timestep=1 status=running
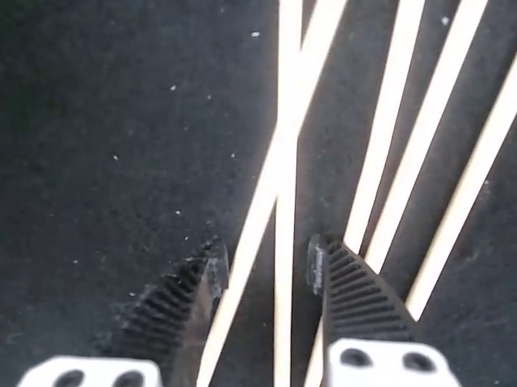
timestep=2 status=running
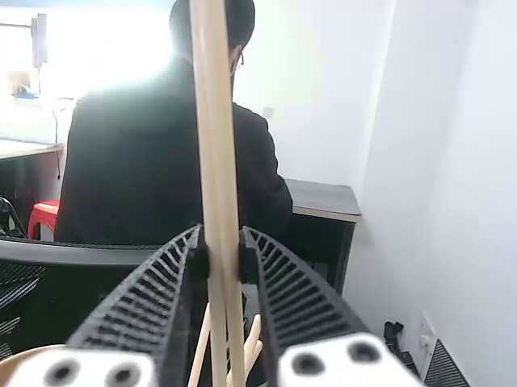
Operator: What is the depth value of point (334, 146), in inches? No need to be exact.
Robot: 59 inches
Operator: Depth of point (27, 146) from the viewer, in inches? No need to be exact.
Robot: 74 inches
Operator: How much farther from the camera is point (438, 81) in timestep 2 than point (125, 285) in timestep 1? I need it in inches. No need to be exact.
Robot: 46 inches
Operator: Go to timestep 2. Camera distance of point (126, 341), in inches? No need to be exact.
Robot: 3 inches
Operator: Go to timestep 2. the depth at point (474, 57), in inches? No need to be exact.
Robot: 46 inches
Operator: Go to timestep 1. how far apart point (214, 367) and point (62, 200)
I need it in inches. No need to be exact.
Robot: 3 inches
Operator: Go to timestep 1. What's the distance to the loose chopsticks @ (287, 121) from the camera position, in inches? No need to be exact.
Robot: 4 inches
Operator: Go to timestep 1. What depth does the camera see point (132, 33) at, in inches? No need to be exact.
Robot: 4 inches
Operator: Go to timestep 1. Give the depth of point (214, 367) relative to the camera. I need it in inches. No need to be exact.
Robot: 6 inches
